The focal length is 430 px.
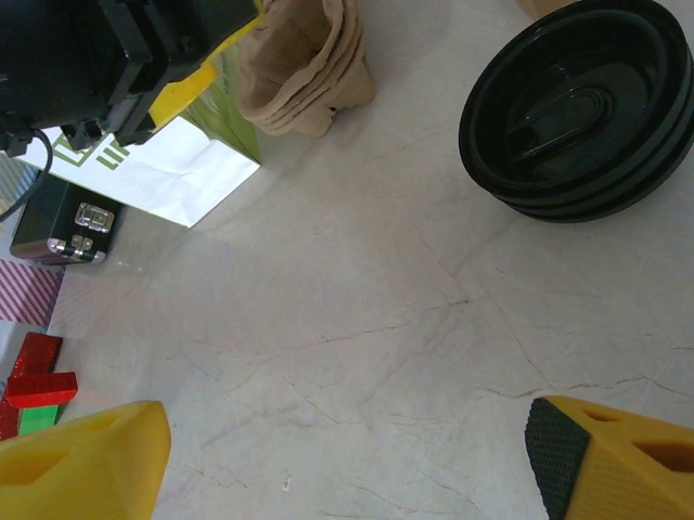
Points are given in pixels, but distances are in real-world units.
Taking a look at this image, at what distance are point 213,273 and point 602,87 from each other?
31.6 centimetres

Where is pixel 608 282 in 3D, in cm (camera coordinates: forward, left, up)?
(18.6, -11.8, -0.9)

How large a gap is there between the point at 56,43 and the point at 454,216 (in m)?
0.20

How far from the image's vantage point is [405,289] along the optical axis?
0.25 m

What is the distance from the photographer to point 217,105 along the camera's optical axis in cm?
36.9

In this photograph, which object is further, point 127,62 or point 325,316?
point 325,316

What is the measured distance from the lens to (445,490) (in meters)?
0.20

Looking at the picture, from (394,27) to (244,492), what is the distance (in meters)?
0.35

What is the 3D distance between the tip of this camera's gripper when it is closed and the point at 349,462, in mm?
169

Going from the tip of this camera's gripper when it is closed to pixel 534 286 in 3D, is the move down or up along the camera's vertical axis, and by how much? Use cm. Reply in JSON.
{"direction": "up", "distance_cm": 2.3}

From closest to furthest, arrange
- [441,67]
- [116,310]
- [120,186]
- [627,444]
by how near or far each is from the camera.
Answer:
1. [627,444]
2. [441,67]
3. [120,186]
4. [116,310]

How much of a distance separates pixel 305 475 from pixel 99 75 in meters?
0.24

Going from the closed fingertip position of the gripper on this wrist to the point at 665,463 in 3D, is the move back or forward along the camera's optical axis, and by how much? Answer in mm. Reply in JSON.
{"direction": "back", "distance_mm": 22}

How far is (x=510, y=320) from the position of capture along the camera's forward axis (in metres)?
0.21

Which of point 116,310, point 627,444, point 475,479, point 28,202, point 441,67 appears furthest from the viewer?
point 28,202

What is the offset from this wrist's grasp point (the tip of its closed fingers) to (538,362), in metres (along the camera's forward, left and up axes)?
(0.102, -0.089, -0.011)

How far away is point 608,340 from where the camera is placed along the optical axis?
0.591 feet

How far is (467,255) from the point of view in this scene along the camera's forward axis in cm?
23.3

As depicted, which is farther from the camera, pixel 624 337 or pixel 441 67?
pixel 441 67

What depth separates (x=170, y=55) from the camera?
0.17 meters

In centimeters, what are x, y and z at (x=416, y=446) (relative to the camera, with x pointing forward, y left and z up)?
(22.0, -3.9, -9.6)

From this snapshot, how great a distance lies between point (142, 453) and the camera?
0.08 metres

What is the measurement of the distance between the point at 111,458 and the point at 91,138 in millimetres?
182

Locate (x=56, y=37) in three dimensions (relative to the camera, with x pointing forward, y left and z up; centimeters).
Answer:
(16.4, 11.1, 8.7)

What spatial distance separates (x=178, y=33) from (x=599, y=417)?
199 mm

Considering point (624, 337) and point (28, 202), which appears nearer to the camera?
point (624, 337)

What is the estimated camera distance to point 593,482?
7.1cm
